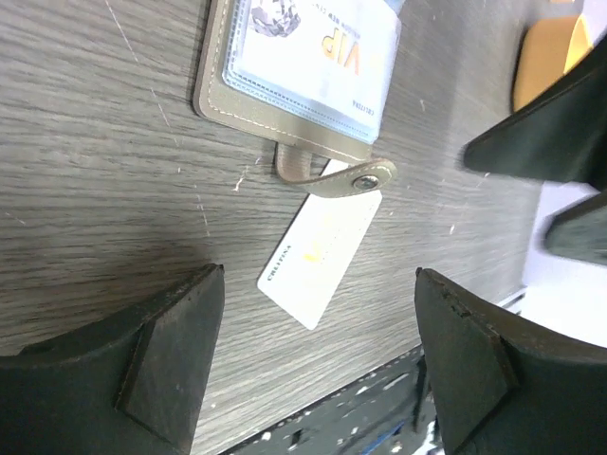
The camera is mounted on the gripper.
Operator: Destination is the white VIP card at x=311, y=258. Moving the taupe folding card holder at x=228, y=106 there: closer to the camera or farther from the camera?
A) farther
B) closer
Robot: A
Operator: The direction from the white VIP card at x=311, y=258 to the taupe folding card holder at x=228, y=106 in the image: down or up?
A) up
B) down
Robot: A
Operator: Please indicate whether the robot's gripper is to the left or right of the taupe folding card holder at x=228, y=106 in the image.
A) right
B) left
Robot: A
